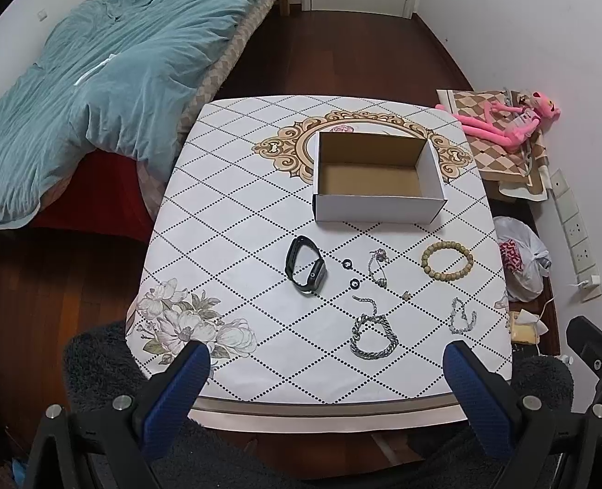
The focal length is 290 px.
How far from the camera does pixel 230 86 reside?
1.293 metres

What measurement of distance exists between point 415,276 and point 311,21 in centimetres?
221.0

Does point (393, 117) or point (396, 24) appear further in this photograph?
point (396, 24)

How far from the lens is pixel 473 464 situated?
22.3cm

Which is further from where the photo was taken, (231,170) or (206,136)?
(206,136)

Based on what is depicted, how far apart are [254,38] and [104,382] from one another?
2.062 m

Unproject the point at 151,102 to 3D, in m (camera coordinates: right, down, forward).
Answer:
(-0.276, -0.261, 0.420)

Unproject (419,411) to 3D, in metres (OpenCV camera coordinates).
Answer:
(0.151, 0.217, 0.299)

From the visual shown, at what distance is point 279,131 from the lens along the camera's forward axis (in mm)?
503

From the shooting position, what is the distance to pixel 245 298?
0.372 meters

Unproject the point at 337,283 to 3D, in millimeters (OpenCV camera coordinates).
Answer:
(49, 52, 375)

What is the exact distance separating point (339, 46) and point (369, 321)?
175.8cm

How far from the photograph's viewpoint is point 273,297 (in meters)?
0.372

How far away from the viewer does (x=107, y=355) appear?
0.299m

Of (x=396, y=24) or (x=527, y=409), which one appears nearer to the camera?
(x=527, y=409)

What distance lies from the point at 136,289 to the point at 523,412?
1.034 metres

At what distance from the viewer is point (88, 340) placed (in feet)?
0.998

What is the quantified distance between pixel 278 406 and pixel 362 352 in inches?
5.06

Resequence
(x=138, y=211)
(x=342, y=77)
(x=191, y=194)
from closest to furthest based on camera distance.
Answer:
(x=191, y=194) < (x=138, y=211) < (x=342, y=77)

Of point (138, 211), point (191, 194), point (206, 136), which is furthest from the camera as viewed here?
point (138, 211)

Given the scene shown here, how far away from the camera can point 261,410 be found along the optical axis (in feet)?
1.029

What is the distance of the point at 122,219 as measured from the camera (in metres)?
0.626
